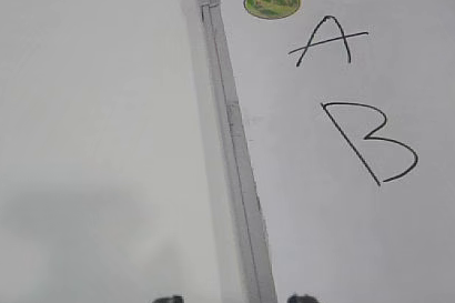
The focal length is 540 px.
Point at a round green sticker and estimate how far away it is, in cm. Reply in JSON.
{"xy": [272, 0], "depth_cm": 53.5}
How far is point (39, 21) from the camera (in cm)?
53.8
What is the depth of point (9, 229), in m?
0.385
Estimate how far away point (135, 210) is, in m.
0.390
